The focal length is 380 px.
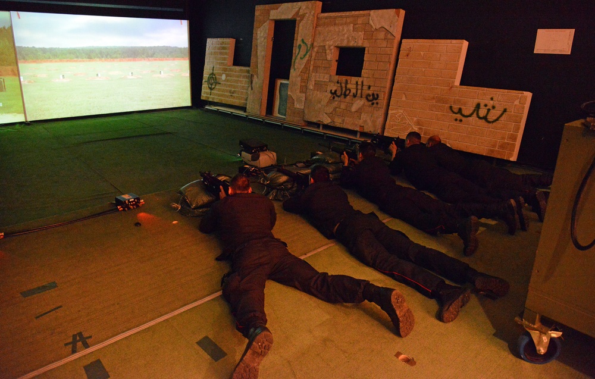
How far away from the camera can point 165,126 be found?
9.61m

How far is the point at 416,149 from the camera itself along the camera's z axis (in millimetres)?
5547

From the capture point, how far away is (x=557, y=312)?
2.36m

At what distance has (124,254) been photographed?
11.9ft

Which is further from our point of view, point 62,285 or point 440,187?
point 440,187

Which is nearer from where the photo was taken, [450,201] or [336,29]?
[450,201]

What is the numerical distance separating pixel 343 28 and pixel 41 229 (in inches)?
287

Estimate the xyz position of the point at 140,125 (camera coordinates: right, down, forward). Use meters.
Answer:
(-4.00, -1.64, 9.59)

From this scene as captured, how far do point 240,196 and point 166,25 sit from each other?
35.2 ft

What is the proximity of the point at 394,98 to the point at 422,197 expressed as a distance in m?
4.15

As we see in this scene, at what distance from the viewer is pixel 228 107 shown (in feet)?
39.4

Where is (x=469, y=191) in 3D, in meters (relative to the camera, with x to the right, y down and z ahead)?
(2.28, 0.02, 4.98)

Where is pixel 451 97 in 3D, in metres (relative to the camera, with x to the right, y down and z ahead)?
(3.01, -1.81, 7.36)

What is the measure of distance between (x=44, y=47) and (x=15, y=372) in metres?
10.1

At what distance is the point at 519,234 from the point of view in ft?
14.6

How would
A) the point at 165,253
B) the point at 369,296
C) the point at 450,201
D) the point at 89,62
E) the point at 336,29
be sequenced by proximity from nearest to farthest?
the point at 369,296 < the point at 165,253 < the point at 450,201 < the point at 336,29 < the point at 89,62

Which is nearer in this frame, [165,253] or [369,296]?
[369,296]

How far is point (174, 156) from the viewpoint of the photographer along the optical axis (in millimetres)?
6973

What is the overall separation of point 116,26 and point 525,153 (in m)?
11.1

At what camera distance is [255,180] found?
5.84m

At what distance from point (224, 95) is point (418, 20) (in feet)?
20.7

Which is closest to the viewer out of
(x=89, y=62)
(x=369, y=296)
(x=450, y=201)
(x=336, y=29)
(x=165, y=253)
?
(x=369, y=296)

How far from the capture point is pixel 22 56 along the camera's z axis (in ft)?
30.8
